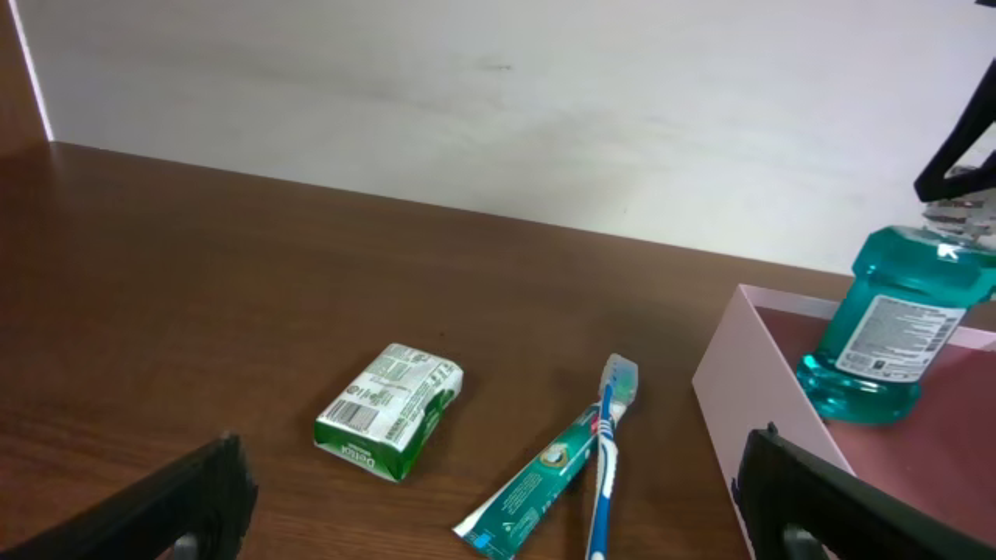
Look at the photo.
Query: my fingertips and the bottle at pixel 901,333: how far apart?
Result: Distance from the claw tips to the bottle at pixel 901,333 is estimated at 0.329 meters.
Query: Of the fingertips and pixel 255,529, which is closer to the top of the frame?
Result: The fingertips are closer to the top edge than pixel 255,529.
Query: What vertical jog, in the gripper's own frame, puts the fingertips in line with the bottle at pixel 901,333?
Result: In gripper coordinates, the vertical correction needed to align with the bottle at pixel 901,333 is 0.093 meters down.
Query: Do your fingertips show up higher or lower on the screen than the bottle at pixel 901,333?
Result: In the photo, the fingertips appear lower than the bottle at pixel 901,333.
